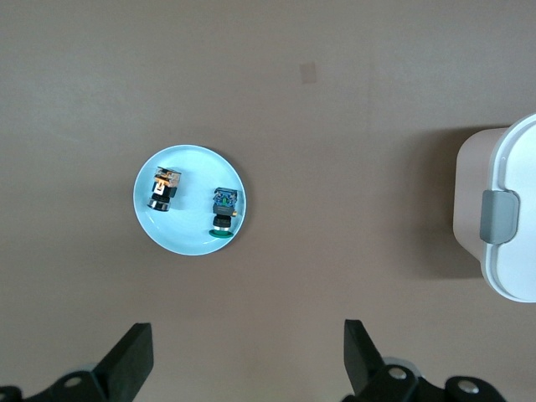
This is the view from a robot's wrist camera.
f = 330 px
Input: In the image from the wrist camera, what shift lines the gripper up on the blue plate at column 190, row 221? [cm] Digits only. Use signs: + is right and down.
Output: (-12.5, 0.0)
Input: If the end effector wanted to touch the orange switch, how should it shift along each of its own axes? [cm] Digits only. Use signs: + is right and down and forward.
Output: (-15.3, -5.4, 34.2)
